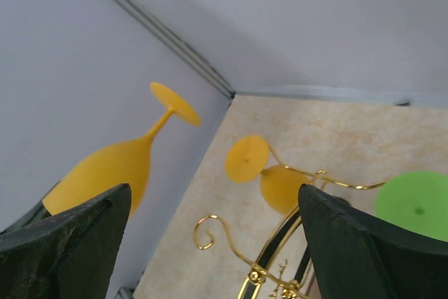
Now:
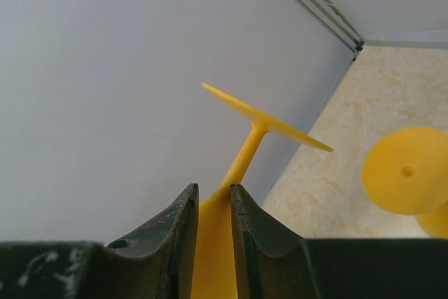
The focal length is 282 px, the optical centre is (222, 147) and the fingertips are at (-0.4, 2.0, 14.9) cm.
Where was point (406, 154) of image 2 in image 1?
[246, 151]
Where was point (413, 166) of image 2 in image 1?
[249, 157]
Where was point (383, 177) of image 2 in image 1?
[236, 165]
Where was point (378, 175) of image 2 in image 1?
[233, 165]
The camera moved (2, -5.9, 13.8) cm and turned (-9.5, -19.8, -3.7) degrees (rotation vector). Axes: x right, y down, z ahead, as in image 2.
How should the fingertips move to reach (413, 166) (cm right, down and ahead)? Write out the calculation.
Same point in image 1: (249, 157)
Lens distortion: small
Without the rotation = (249, 157) rotated by (9.5, 19.8, 3.7) degrees = (357, 114)
Disparity in x = 357 − 413 = -56 px
Pixels from centre = 357 − 222 = 135 px
Depth = (focal length × move right − pixels from centre × move ahead) / disparity = (282 × 2 − 135 × 13.8) / (-56) = (564 − 1863) / (-56) = -1299 / (-56) = 23.2 cm
Right of the camera ≈ 15.9 cm
Down from the camera ≈ 1.6 cm
Offset = (right, down, depth) − fingertips = (15.9, 1.6, 23.2) − (-0.4, 2.0, 14.9) = (16.3, -0.4, 8.3) cm
Between the fingers? no
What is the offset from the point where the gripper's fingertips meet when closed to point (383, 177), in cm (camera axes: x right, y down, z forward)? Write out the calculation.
Same point in image 1: (236, 165)
Lens distortion: small
Without the rotation = (236, 165) rotated by (9.5, 19.8, 3.7) degrees = (340, 122)
Disparity in y = 122 − 177 = -55 px
Pixels from centre = 122 − 147 = -25 px
Depth = (focal length × move down − pixels from centre × move ahead) / disparity = (282 × (-5.9) − (-25) × 13.8) / (-55) = (-1663.8 − (-345)) / (-55) = -1318.8 / (-55) = 24.0 cm
Right of the camera ≈ 13.9 cm
Down from the camera ≈ 2.6 cm
Offset = (right, down, depth) − fingertips = (13.9, 2.6, 24.0) − (-0.4, 2.0, 14.9) = (14.3, 0.6, 9.1) cm
Between the fingers? no
